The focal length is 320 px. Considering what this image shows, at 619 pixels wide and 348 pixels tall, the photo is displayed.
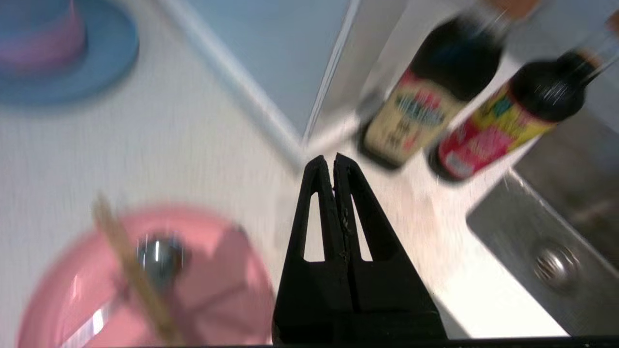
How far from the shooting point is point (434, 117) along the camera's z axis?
305mm

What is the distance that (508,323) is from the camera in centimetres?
36.4

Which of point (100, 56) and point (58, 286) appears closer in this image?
point (58, 286)

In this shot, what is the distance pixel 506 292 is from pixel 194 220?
383 mm

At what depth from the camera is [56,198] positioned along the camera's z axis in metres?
0.334

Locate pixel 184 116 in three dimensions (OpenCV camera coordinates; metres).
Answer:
(-0.163, -0.082, 0.409)

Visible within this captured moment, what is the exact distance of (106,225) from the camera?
319mm

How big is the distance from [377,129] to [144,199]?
10.88 inches

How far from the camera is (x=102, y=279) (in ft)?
0.998

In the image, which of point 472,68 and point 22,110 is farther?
point 22,110

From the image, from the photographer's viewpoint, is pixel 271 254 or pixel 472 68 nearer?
pixel 472 68

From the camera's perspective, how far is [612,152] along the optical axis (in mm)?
521

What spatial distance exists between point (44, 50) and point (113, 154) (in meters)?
0.135

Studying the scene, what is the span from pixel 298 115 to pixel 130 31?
0.281 meters

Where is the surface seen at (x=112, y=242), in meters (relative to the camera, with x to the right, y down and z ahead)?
(-0.199, 0.065, 0.316)

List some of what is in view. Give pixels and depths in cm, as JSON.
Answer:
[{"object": "plate", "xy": [218, 290], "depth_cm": 31.8}]

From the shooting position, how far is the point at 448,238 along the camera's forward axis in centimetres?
39.9

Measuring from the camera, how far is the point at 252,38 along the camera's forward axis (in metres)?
0.310
